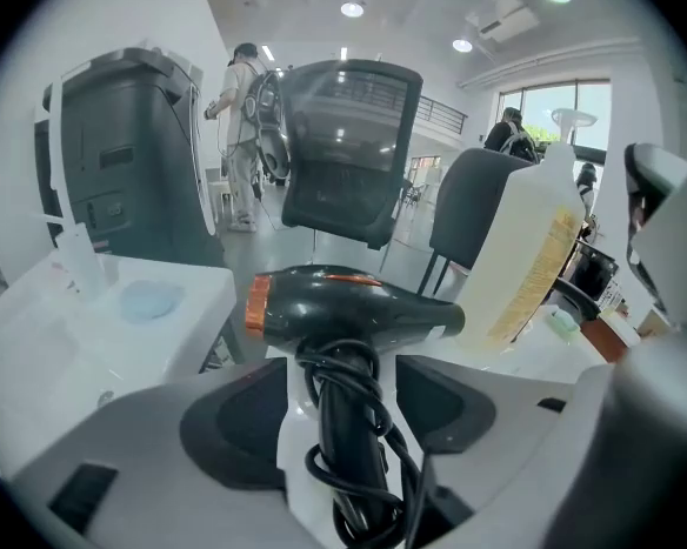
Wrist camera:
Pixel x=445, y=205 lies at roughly 58.5 centimeters from the camera.
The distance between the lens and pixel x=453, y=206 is 55.8 centimeters.
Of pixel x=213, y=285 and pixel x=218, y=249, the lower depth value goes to pixel x=213, y=285.
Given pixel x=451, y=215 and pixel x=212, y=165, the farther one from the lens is pixel x=212, y=165.
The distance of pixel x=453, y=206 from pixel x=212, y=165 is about 233.6 centimeters.
